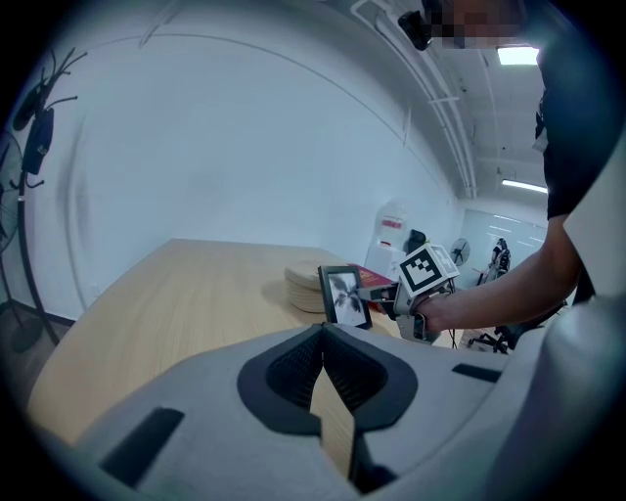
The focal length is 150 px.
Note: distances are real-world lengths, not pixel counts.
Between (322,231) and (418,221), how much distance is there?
1.77 meters

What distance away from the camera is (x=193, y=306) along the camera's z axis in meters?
0.25

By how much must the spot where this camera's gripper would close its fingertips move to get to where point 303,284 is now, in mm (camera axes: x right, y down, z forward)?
(-39, 17, 205)

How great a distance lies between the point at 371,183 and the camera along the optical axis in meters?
1.29

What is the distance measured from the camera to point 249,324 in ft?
0.84

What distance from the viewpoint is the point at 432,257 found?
18.6 cm

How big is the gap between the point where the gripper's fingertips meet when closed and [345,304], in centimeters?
21.3

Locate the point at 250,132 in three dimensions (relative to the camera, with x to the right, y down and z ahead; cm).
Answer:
(-39.8, -70.8, 69.1)

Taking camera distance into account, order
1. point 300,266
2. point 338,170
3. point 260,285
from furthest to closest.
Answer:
point 338,170 > point 260,285 > point 300,266

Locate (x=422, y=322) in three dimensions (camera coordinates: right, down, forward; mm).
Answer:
(173, 118, 203)

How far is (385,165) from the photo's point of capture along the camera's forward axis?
133.8 centimetres

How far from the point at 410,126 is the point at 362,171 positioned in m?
1.27

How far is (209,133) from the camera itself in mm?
577

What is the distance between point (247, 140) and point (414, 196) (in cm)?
205.7

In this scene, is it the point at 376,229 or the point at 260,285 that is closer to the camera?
the point at 260,285

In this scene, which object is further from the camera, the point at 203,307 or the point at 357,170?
the point at 357,170

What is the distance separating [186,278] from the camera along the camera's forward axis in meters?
0.34

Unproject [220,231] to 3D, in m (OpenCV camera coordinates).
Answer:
(-0.575, -0.120, 0.775)

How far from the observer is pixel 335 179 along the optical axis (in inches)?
42.52

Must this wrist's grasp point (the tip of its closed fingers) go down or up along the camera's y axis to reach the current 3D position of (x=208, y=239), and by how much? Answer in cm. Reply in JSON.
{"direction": "up", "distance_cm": 12.7}

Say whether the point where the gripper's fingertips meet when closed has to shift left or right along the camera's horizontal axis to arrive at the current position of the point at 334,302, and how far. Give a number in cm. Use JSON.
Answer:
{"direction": "right", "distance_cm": 2.5}

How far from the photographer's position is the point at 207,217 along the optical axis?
717 mm

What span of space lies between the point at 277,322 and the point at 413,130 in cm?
255.4

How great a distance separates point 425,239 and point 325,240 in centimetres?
184.4

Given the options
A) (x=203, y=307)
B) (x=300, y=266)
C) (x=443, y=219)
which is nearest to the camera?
(x=203, y=307)

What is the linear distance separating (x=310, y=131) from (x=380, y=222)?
1.05m

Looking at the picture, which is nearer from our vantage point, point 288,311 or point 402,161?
point 288,311
